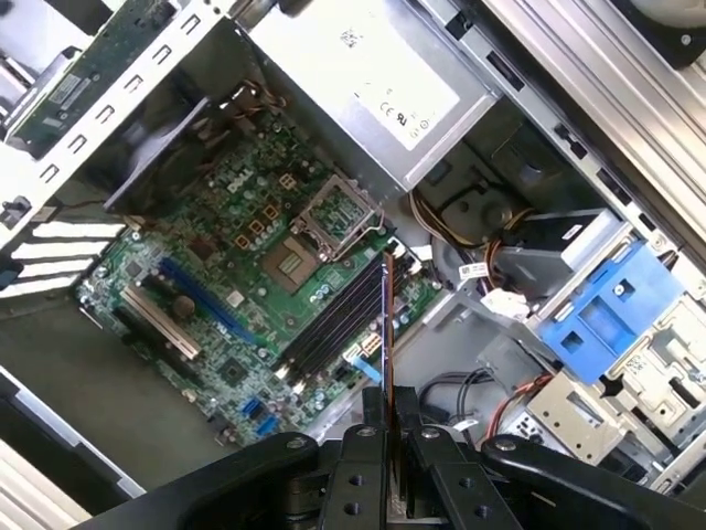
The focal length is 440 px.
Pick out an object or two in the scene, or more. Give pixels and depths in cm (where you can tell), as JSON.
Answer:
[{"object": "ram", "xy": [386, 332]}, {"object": "socket", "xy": [314, 215], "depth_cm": 39.5}]

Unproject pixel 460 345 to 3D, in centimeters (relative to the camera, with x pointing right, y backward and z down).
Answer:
(10.5, -42.7, 7.4)

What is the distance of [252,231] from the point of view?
15.56 inches

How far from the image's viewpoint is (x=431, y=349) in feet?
1.40

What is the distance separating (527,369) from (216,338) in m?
0.28

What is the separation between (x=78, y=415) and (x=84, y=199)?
0.14 meters

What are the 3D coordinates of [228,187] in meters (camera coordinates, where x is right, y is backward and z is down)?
(-0.112, -0.392, -0.074)

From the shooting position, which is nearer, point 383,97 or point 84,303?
point 383,97

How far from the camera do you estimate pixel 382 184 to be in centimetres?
29.7

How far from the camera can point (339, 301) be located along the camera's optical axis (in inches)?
15.64

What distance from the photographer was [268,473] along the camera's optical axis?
0.316 ft

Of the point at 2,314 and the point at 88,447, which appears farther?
the point at 2,314

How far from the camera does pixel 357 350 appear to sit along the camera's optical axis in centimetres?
40.0

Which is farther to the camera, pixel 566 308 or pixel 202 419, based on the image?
pixel 202 419

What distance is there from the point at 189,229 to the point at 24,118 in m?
0.14

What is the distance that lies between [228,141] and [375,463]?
28.3cm

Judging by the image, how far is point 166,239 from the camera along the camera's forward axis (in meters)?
0.39

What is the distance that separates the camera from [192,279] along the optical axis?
0.40 m
